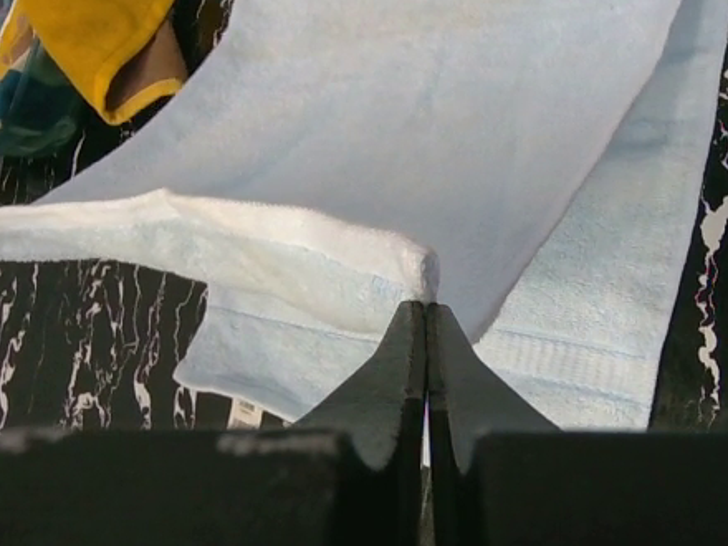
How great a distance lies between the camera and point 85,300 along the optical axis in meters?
0.602

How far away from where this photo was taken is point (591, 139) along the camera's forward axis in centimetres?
31.0

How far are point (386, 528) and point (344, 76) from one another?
0.389 m

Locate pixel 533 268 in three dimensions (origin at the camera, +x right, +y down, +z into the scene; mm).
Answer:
(89, -2, 332)

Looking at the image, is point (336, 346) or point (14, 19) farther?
point (14, 19)

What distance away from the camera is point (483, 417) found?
0.272 ft

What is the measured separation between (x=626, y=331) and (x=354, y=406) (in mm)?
248

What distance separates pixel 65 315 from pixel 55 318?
18 mm

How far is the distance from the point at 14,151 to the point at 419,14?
412 millimetres

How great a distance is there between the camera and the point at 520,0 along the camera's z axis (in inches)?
13.55

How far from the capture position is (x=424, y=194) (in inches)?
14.00

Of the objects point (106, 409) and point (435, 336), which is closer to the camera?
point (435, 336)

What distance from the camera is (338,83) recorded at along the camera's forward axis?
416 mm

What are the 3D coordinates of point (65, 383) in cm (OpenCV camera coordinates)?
(-26.2, 9.6, 60.6)

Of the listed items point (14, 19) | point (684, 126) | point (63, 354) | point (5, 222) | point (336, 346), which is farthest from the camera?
point (14, 19)

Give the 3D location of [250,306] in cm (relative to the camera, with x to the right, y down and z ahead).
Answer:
(-7.7, 2.3, 46.1)

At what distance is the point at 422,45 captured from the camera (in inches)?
15.00

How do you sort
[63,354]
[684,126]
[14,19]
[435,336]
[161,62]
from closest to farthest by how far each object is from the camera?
[435,336] < [684,126] < [161,62] < [63,354] < [14,19]

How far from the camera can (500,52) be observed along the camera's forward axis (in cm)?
34.9

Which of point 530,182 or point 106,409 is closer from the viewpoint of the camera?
point 530,182

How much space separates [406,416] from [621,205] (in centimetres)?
25.8

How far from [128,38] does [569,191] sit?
39.1 cm

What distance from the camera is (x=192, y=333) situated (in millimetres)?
504
